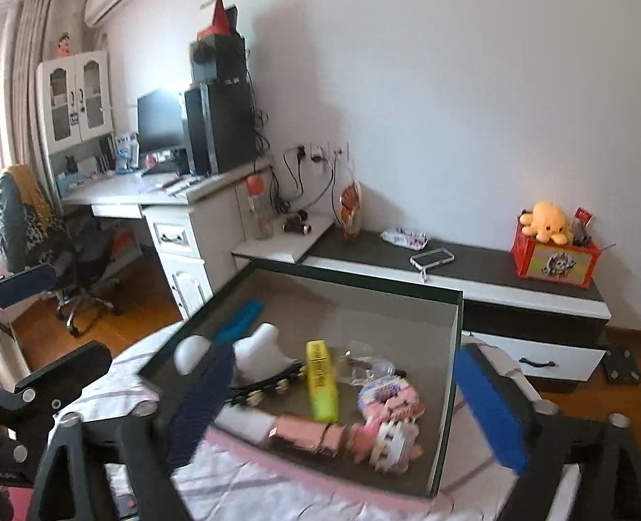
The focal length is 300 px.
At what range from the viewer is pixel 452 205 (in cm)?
109.9

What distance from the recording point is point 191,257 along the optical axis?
3.431 ft

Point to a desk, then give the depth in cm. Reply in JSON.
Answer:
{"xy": [153, 197], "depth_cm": 98.0}

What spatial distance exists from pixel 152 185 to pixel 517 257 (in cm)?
151.4

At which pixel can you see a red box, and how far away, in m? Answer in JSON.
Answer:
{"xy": [557, 265], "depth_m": 0.825}

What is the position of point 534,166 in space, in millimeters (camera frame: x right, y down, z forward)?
(791, -360, 882)

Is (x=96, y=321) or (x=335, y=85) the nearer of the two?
(x=335, y=85)

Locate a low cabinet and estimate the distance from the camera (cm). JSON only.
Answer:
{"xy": [495, 282], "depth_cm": 90.0}

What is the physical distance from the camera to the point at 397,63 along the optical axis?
923 millimetres

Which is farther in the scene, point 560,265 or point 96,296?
point 96,296

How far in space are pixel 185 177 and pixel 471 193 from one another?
114.5cm

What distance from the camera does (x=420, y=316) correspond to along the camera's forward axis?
0.343 m

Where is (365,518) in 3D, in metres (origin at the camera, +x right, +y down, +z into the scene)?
(0.030, 0.194, 0.164)

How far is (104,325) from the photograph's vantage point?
4.681 feet

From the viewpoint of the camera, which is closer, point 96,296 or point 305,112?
point 305,112

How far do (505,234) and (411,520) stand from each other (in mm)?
1168

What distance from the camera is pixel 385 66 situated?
3.102ft

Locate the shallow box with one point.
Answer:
(446, 400)

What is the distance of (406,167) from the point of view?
1108 mm

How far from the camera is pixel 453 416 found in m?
0.232

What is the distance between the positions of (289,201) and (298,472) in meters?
1.279
